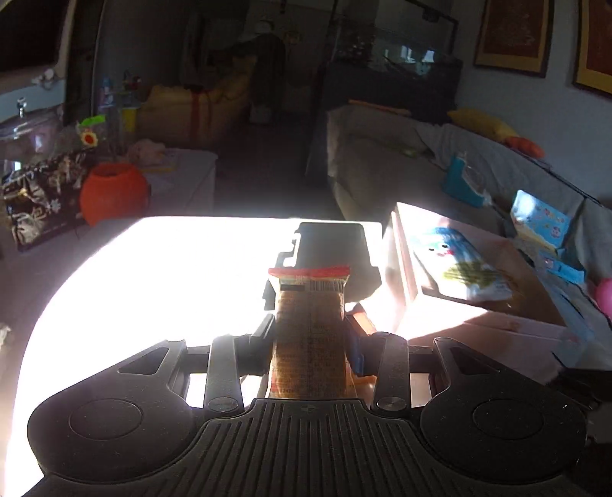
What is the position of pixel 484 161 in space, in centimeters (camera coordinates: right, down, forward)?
(90.3, -46.0, 119.8)

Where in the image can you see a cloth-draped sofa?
(421, 161)

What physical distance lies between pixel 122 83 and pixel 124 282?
342.6 centimetres

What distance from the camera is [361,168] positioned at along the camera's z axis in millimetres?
1314

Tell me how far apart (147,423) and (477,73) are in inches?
87.14

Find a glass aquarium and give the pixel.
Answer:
[402, 49]

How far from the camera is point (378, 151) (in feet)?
4.329

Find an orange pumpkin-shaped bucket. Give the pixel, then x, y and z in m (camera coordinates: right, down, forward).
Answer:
(112,190), at (-0.351, -0.109, 0.418)

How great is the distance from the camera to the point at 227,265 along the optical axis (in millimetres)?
295

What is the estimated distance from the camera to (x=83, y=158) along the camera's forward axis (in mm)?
422

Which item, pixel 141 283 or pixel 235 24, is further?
pixel 235 24

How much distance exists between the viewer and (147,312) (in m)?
0.220

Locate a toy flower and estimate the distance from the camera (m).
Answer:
[90,138], 0.424 m

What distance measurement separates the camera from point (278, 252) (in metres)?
0.330

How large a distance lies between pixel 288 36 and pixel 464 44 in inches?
140.05

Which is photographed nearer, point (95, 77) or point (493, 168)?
point (493, 168)

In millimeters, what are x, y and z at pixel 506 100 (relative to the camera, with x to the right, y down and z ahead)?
(1189, -902, 1218)

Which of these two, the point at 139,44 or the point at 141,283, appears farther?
the point at 139,44

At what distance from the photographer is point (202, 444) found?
0.150 feet

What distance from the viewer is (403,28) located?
7.661 feet

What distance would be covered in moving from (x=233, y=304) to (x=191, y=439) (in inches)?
8.21
